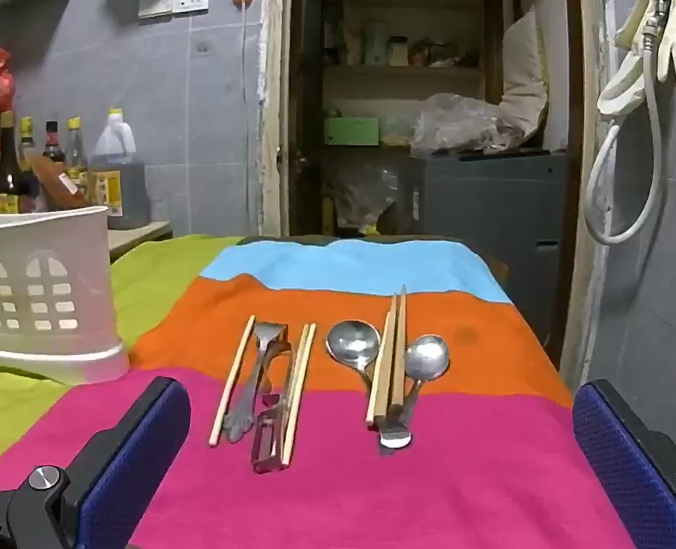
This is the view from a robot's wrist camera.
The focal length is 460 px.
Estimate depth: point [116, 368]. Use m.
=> around 0.323 m
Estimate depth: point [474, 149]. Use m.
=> around 1.320 m
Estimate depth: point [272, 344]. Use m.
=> around 0.367 m
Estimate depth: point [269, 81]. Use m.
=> around 0.876 m
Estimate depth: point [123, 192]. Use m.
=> around 0.847 m
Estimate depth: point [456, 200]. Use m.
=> around 1.249 m
